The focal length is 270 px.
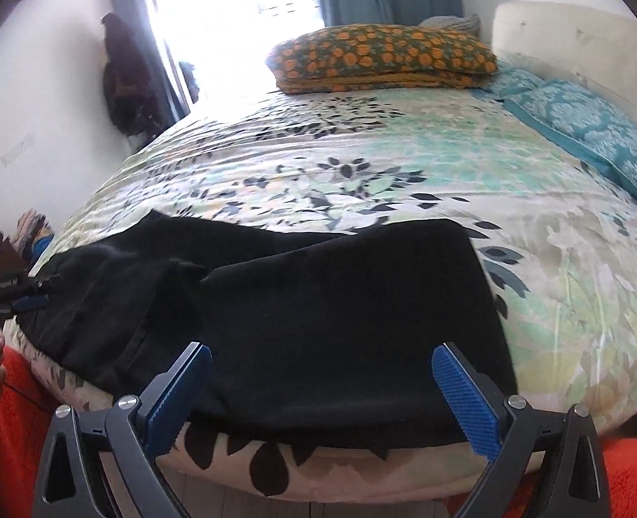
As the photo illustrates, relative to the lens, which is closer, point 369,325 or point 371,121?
point 369,325

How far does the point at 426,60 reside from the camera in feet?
2.501

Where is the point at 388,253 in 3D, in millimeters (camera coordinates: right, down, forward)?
(52, -4, 194)

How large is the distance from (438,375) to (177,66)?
3445mm

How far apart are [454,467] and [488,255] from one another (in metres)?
0.189

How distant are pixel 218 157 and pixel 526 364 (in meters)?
0.631

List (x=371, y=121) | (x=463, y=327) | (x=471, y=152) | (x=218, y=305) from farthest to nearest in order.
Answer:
(x=371, y=121), (x=471, y=152), (x=218, y=305), (x=463, y=327)

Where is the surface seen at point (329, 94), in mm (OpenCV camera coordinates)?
(40, -634, 898)

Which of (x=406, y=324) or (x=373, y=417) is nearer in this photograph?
(x=373, y=417)

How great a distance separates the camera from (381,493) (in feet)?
0.392

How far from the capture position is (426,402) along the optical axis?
0.129 meters

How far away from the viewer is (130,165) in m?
0.774

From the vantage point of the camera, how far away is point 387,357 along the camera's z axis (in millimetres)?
157

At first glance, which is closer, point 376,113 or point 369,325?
point 369,325

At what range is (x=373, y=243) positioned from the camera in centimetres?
20.1

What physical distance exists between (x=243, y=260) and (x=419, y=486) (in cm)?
24.7

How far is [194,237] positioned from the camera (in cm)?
28.7

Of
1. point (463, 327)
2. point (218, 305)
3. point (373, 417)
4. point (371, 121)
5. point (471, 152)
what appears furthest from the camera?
point (371, 121)

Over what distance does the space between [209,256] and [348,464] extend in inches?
9.15

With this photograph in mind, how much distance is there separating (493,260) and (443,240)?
7.6cm

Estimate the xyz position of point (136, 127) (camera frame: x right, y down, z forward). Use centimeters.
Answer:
(-173.2, -127.4, 189.8)

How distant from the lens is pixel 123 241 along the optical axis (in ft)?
1.028

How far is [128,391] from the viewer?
0.548 feet
